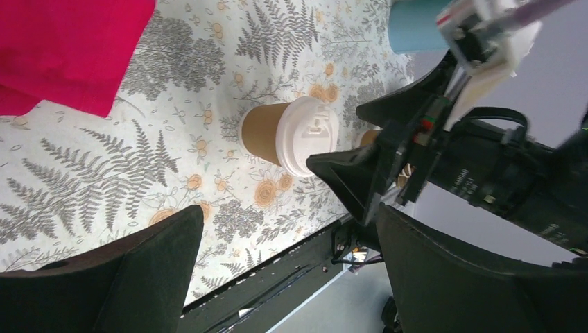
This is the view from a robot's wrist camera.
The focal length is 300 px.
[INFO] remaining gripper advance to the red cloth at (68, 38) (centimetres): 14.5
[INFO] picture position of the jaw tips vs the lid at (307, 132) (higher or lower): lower
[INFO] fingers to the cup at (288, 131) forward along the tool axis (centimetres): 14.6
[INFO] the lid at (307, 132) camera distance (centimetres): 32.0
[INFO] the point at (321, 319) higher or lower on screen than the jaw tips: lower
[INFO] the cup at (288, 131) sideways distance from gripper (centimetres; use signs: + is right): -0.5
